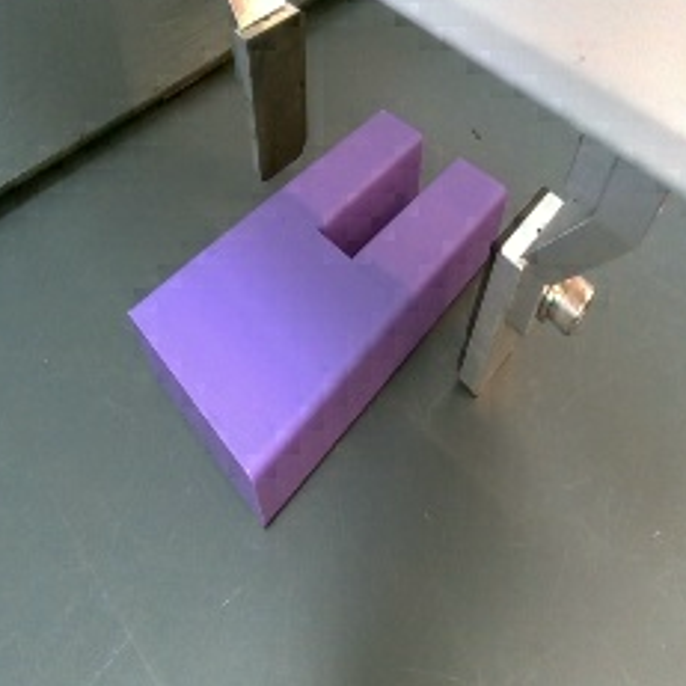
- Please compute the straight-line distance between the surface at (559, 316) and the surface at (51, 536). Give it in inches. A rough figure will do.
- around 5 in
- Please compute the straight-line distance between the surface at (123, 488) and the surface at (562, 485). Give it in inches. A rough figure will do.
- around 4 in
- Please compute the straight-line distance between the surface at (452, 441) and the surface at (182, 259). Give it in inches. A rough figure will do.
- around 4 in
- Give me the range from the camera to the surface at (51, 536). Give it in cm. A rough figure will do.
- around 11 cm
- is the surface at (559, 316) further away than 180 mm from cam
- no
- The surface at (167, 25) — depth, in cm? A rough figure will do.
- around 20 cm
